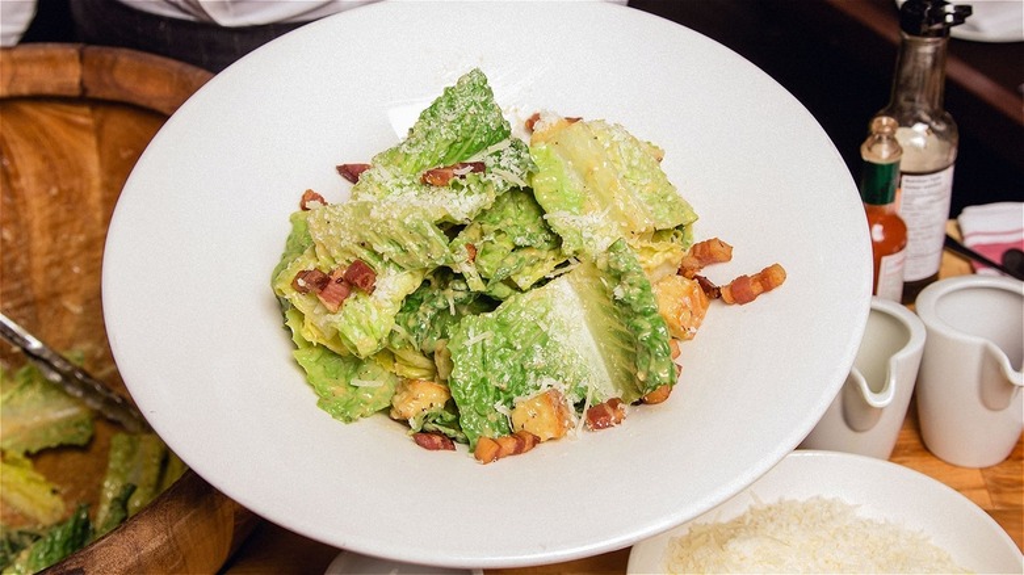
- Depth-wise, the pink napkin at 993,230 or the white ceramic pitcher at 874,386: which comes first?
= white ceramic pitcher
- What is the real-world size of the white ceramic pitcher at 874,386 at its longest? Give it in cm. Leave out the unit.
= 8.0
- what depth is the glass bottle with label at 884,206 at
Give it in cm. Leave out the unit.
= 92.7
